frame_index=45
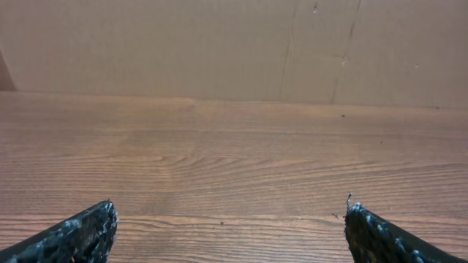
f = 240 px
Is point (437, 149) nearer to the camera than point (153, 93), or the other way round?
point (437, 149)
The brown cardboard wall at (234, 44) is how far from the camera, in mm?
558
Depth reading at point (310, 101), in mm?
639
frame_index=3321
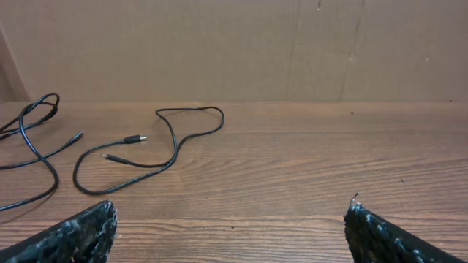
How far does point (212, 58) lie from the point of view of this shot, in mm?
571
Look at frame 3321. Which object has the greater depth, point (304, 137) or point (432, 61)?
point (432, 61)
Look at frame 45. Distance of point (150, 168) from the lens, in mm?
369
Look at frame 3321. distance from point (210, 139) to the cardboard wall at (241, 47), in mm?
247
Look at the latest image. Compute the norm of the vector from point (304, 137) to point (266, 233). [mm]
240
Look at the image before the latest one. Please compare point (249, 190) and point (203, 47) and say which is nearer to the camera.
point (249, 190)
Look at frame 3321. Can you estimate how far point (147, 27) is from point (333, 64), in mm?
449
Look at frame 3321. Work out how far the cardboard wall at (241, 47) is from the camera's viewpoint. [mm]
562
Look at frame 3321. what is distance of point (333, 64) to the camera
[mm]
586
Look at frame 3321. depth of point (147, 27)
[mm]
535
